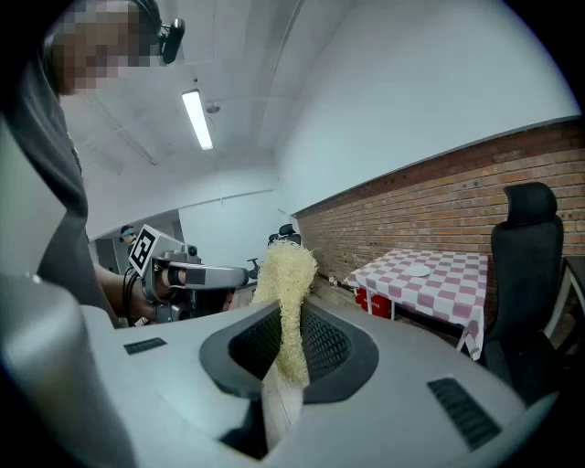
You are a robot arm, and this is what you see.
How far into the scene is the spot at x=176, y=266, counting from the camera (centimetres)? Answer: 15.0 cm
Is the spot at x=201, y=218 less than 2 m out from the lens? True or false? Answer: false
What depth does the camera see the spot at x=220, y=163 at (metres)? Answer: 2.883 m
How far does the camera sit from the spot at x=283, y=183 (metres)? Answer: 3.164 m
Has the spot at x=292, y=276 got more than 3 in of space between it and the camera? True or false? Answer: true
